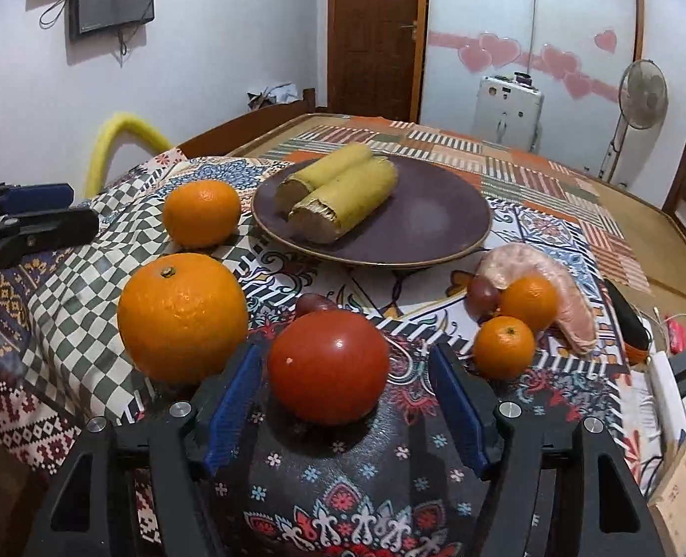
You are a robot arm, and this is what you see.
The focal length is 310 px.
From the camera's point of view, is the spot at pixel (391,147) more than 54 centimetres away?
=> Yep.
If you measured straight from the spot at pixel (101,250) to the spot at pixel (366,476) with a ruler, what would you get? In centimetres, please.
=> 26.7 centimetres.
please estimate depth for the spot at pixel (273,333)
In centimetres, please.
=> 16.4 centimetres.
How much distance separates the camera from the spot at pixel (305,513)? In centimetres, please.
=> 9.3 centimetres.
